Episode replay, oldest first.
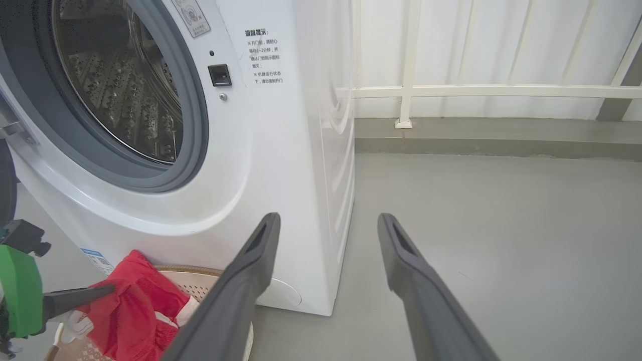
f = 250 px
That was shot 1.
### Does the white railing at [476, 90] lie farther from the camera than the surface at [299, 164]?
Yes

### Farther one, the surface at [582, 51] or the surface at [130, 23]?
The surface at [582, 51]

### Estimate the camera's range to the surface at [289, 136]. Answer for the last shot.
~10.2 inches

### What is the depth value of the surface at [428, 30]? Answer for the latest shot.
~35.4 inches

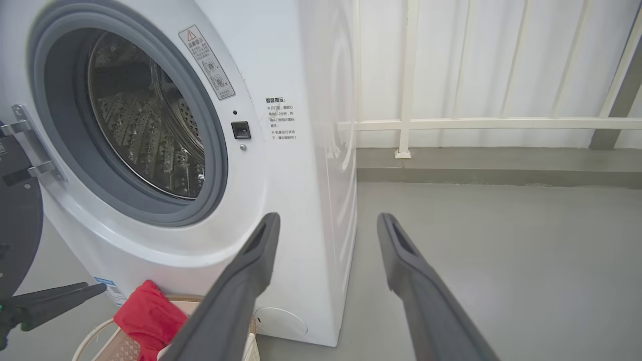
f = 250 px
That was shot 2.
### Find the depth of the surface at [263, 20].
~8.8 inches

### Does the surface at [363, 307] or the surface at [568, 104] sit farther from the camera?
The surface at [568, 104]

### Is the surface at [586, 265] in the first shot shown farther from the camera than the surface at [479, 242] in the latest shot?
No

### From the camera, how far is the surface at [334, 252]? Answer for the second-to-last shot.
~17.1 inches

